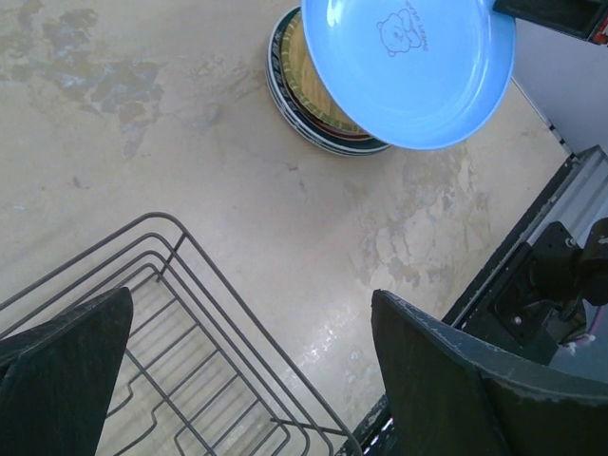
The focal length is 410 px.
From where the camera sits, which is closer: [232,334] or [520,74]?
[232,334]

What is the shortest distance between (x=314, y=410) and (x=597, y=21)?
1.330 feet

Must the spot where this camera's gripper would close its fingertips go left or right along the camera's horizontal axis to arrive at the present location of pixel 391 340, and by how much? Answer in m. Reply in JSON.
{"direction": "right", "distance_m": 0.045}

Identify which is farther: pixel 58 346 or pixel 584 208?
pixel 584 208

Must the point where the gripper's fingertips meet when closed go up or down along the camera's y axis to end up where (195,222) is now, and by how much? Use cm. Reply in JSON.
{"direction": "up", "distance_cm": 3.1}

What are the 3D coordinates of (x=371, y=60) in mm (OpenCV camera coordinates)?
(55, -138, 343)

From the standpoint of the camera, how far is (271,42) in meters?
0.46

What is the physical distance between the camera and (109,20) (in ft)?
1.39

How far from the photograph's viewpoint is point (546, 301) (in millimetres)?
559

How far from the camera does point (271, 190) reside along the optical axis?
456 mm

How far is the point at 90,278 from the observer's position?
357mm

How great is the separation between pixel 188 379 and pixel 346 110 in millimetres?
274

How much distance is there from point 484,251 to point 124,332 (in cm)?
53.0

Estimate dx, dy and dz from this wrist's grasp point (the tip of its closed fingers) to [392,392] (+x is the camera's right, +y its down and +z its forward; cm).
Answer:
(4.6, 2.4, -2.3)

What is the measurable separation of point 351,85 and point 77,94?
27.1 cm

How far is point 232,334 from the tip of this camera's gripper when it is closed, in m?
0.27

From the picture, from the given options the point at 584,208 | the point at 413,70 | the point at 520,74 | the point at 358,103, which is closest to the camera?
the point at 358,103

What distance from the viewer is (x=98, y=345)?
113mm

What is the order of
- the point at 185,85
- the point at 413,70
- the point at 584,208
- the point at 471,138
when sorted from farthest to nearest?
the point at 584,208 > the point at 471,138 > the point at 185,85 > the point at 413,70

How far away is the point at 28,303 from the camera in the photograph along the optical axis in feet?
1.09

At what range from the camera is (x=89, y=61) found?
40.4cm

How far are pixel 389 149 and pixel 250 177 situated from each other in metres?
0.20

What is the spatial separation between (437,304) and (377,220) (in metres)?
0.13

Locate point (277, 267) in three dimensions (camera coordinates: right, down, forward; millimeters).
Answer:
(-29, 42, 438)

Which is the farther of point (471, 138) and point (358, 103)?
point (471, 138)

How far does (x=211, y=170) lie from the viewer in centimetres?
43.2

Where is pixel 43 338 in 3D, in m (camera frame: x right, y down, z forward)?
(-0.061, 0.026, 0.090)
